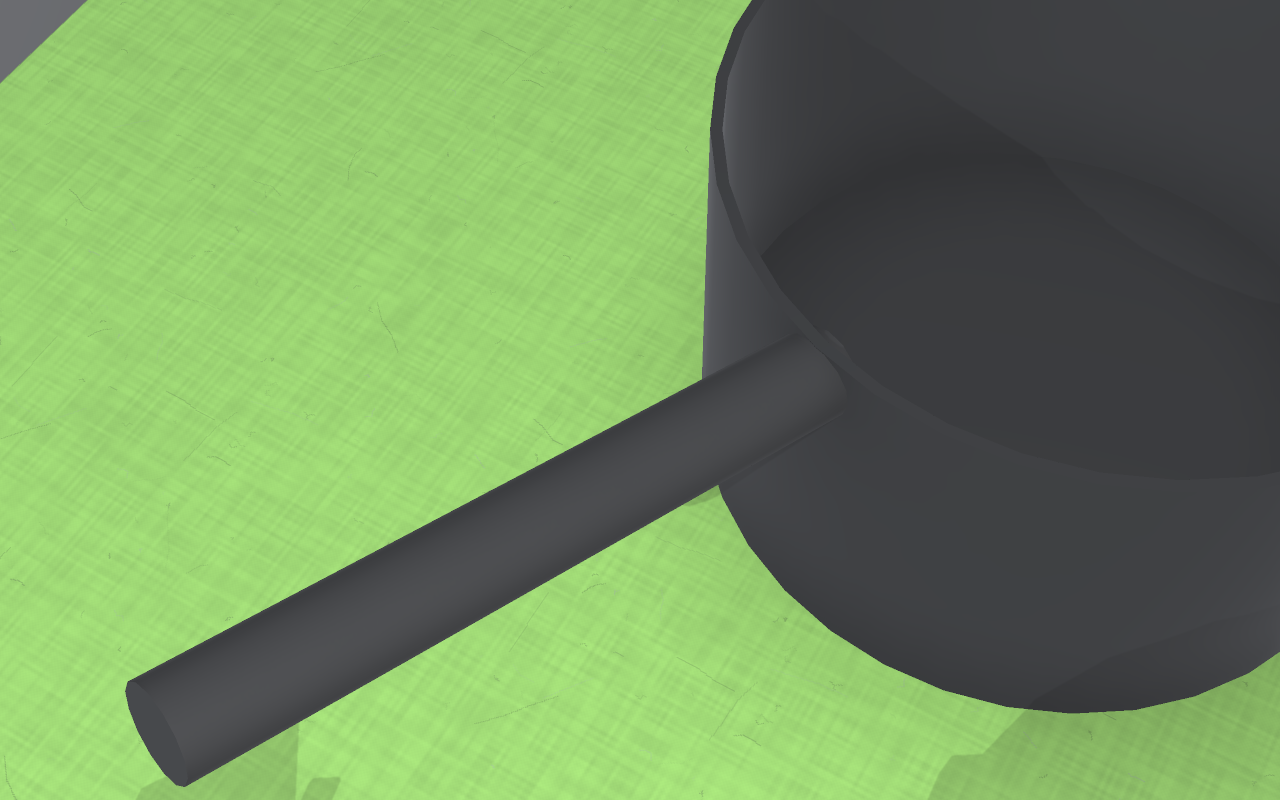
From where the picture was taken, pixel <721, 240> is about 0.471 metres away.
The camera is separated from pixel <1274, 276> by 0.592 metres.
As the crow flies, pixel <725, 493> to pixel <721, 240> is 0.097 metres.
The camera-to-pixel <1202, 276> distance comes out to 0.591 metres.
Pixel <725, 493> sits 0.543 metres from the camera.
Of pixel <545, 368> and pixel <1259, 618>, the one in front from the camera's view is pixel <1259, 618>.
